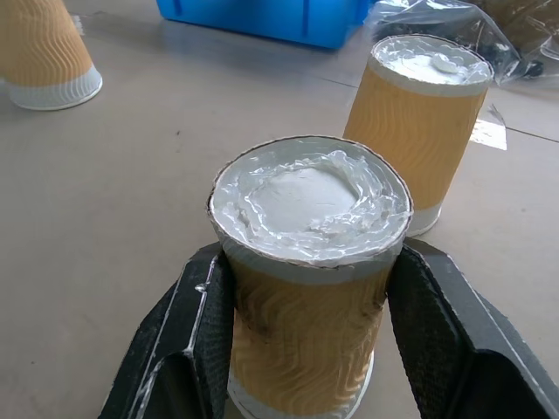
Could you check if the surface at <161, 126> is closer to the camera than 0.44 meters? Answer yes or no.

Yes

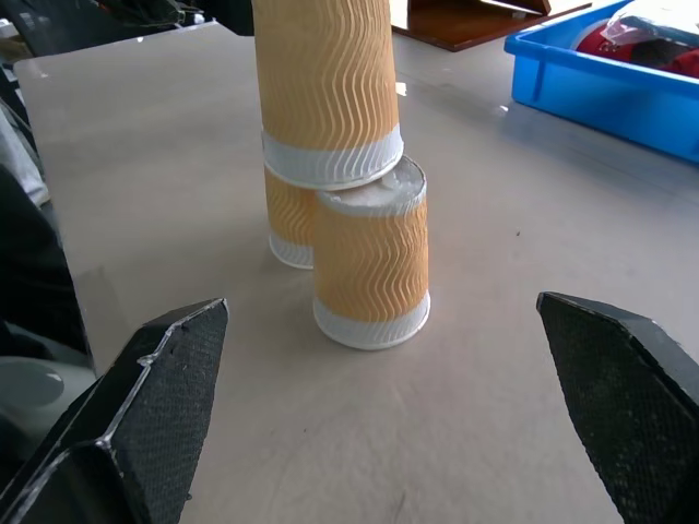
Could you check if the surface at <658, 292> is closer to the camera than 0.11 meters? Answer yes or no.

No

